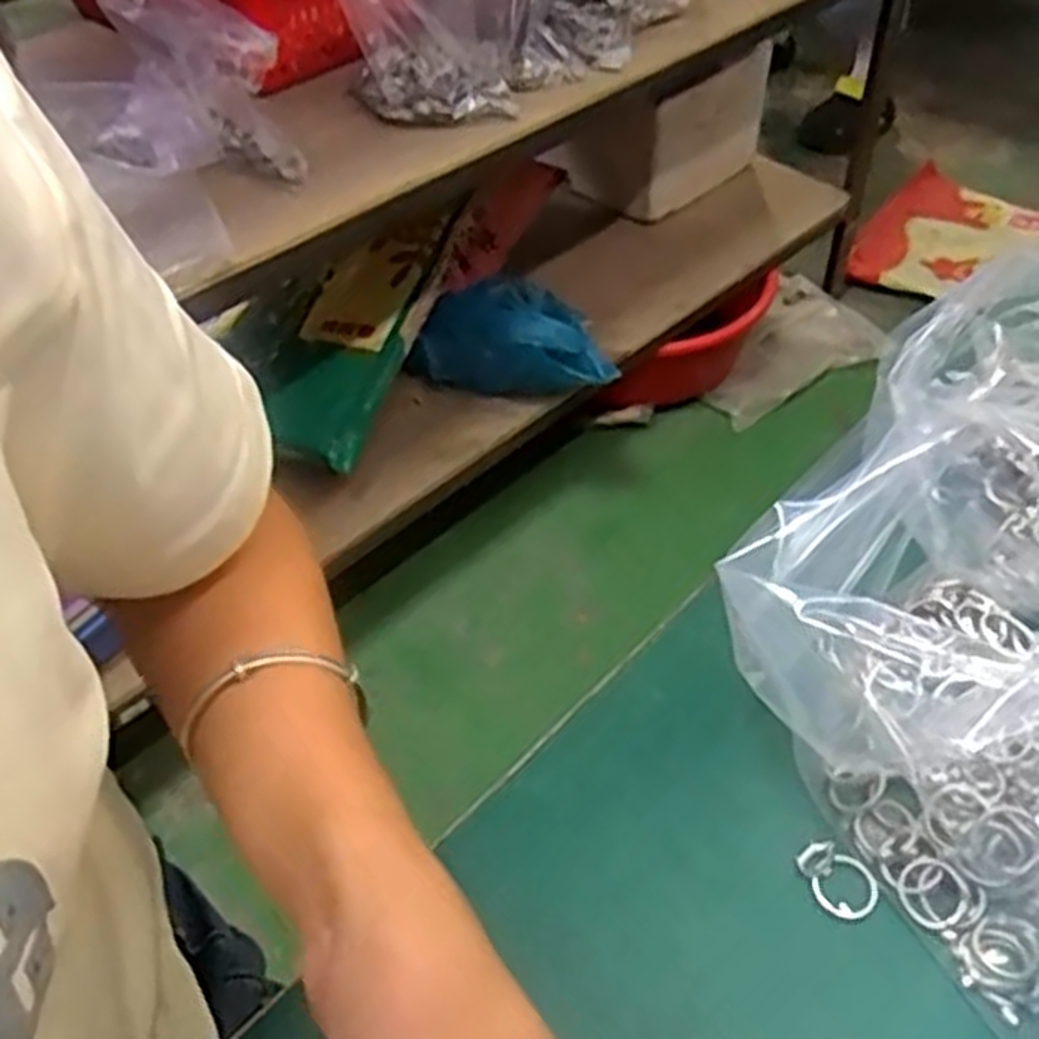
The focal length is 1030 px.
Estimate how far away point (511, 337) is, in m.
1.281
